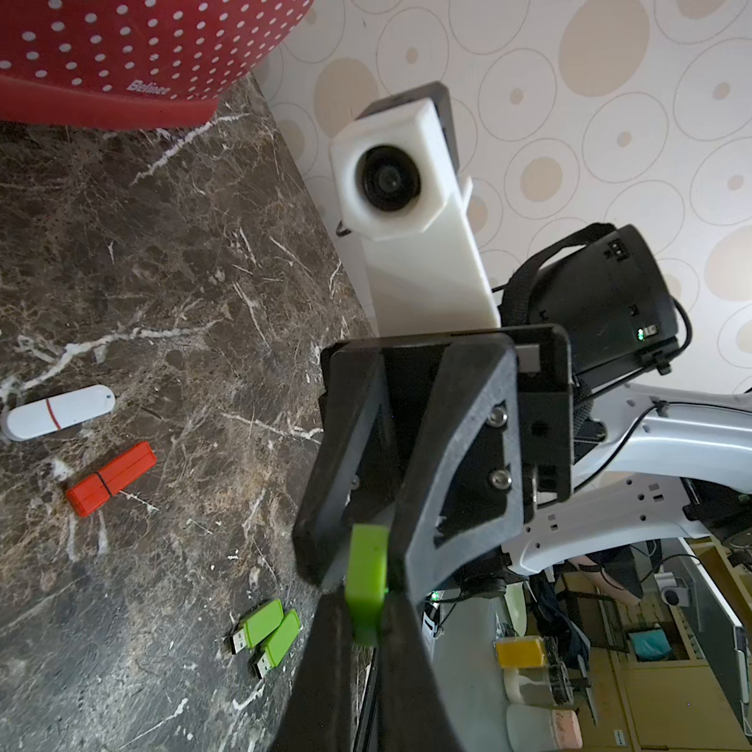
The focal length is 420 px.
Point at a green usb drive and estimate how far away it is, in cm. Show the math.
Pixel: (261, 622)
Edge pixels: (232, 647), (282, 607)
Span in the image = sqrt((282 - 232)**2 + (647 - 607)**2) = 64 px
Physical span ~ 4.7 cm
Depth = focal length * physical span / span in the image = 420 * 4.7 / 64 = 30.8 cm
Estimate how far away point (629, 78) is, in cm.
55.4
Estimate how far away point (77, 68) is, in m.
0.252
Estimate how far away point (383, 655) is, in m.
0.075
